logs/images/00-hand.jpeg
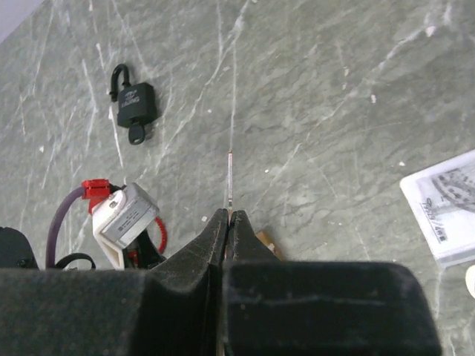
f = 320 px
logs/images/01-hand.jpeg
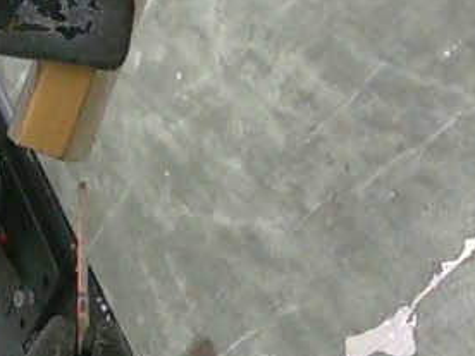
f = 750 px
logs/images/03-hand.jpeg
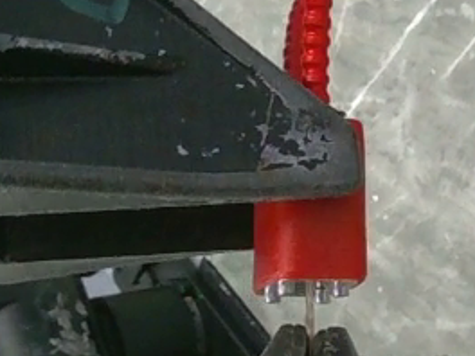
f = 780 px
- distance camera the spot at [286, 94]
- approx. 139 mm
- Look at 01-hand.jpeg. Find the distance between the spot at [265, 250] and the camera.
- approx. 303 mm
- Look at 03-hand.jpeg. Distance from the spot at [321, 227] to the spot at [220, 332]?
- approx. 348 mm
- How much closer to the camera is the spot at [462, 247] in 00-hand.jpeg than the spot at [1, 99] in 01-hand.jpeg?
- 219 mm
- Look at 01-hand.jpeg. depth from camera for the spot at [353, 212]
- approx. 273 mm
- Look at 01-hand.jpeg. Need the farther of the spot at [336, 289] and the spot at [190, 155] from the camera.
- the spot at [190, 155]
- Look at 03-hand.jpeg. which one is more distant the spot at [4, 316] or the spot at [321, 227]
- the spot at [4, 316]
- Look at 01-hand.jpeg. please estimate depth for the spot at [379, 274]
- approx. 263 mm
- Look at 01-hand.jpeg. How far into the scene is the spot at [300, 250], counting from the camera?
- approx. 290 mm
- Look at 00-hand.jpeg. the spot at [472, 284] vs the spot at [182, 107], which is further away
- the spot at [182, 107]
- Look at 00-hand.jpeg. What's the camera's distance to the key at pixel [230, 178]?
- approx. 377 mm
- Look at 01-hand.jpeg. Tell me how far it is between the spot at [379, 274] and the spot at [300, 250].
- approx. 36 mm
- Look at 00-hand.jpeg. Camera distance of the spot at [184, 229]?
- approx. 405 mm
